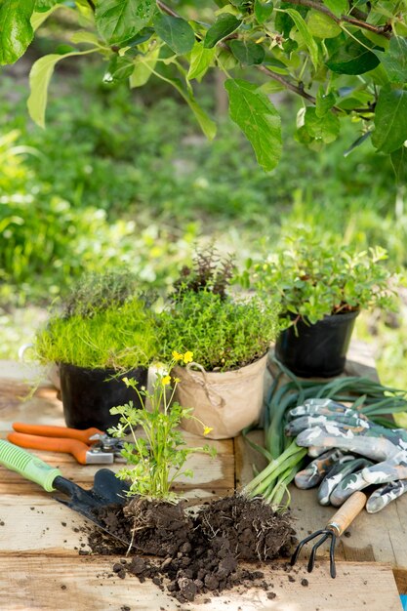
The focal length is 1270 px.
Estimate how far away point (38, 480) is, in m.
1.823
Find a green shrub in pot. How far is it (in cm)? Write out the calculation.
Location: (219, 348)
Edges: (209, 259), (228, 436)
Span in the image = sqrt((228 - 209)^2 + (436 - 259)^2) = 178 px
Actual span: about 27.6 cm
Depth = focal length * actual span / span in the image = 1270 * 27.6 / 178 = 196.9 cm
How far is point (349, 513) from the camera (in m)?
1.776
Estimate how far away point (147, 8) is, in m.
1.542
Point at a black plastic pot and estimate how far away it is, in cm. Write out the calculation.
Location: (96, 394)
Edges: (62, 402), (146, 384)
Span in the image = sqrt((146 - 62)^2 + (402 - 384)^2) = 86 px
Actual span: about 13.2 cm
Depth = focal length * actual span / span in the image = 1270 * 13.2 / 86 = 194.9 cm
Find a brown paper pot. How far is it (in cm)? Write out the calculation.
Location: (222, 397)
Edges: (180, 403), (263, 391)
Span in the image = sqrt((263 - 180)^2 + (403 - 391)^2) = 84 px
Actual span: about 13.0 cm
Depth = focal length * actual span / span in the image = 1270 * 13.0 / 84 = 196.5 cm
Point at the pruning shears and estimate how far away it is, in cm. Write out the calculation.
Location: (68, 442)
Edges: (9, 433), (120, 451)
Span in the image = sqrt((120 - 9)^2 + (451 - 433)^2) = 112 px
Actual span: about 17.2 cm
Depth = focal length * actual span / span in the image = 1270 * 17.2 / 112 = 195.0 cm
